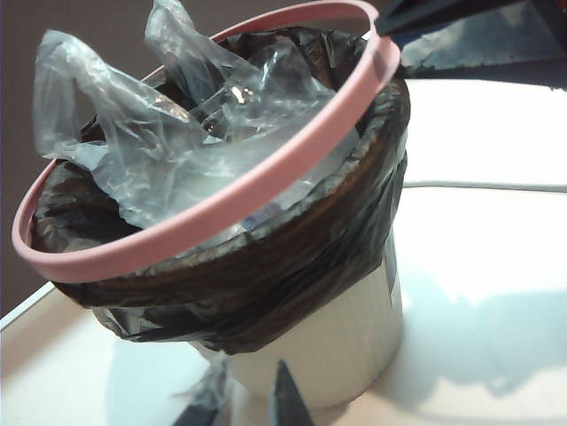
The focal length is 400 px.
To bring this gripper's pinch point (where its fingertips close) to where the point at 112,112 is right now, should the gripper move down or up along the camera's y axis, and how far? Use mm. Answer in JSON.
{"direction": "up", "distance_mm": 81}

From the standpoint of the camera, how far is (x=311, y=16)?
297mm

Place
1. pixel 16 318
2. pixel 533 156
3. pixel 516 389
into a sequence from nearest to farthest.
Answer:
pixel 516 389, pixel 533 156, pixel 16 318

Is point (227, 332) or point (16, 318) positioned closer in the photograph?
point (227, 332)

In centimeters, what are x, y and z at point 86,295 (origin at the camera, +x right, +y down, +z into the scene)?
(-9.9, 3.9, 19.6)

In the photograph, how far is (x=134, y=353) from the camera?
0.483 m

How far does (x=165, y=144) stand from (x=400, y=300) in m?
0.267

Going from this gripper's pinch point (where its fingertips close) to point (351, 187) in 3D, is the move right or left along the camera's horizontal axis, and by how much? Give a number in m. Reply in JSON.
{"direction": "right", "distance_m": 0.037}

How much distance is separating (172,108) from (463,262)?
366mm

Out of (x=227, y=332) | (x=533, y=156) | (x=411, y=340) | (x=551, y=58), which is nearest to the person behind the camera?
(x=551, y=58)

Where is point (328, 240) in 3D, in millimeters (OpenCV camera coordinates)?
(18, 13, 191)

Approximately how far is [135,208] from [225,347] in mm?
92

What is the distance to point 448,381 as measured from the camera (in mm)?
358

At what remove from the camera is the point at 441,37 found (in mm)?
194

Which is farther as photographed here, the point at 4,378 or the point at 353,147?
the point at 4,378

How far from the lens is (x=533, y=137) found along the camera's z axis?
20.63 inches

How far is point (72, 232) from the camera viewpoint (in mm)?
236

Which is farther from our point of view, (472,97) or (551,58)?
(472,97)

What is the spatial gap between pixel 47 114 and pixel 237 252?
12.1 centimetres

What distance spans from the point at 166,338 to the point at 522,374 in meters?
0.298

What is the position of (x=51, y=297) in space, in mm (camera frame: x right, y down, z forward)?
(-356, 124, 602)

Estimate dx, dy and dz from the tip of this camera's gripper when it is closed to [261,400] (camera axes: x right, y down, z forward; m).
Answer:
(-0.019, 0.144, 0.300)

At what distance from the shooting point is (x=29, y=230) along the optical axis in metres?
0.233

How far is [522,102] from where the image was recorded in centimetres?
57.7

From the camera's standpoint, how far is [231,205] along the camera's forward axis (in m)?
0.149

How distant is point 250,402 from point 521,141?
458 mm

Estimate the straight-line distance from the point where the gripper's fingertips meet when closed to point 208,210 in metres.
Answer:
0.069
